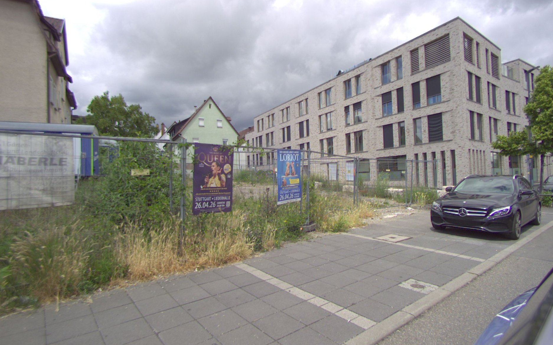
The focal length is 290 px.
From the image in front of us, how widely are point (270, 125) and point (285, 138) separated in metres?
6.03

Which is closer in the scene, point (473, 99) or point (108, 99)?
point (473, 99)

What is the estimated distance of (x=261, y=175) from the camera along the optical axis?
19.7ft

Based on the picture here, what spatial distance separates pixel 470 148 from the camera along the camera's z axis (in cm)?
2536

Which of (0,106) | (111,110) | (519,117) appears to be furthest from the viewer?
(111,110)

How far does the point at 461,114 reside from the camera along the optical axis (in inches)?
992

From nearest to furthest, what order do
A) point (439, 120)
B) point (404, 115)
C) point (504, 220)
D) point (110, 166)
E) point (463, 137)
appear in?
point (110, 166), point (504, 220), point (463, 137), point (439, 120), point (404, 115)

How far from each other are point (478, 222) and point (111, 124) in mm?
44491

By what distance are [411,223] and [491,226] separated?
2.20 metres

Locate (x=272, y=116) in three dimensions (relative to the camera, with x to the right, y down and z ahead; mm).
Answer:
(-794, -10191, 55330)

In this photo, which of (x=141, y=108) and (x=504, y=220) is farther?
(x=141, y=108)

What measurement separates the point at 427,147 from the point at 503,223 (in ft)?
76.9

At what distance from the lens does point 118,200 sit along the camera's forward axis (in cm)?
569

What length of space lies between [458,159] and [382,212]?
62.8 feet

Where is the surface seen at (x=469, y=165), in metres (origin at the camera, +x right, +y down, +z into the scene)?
(16.07, -0.54, 24.86)

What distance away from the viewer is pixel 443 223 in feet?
24.7

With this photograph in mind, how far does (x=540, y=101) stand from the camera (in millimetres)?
13067

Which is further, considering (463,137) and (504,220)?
(463,137)

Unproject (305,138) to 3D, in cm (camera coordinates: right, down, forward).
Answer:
(443, -507, 4556)

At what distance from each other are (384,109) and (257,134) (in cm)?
3252

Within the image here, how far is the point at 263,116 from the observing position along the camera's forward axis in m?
58.4

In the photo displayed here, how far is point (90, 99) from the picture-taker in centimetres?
3909

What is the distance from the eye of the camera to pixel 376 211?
10589 mm
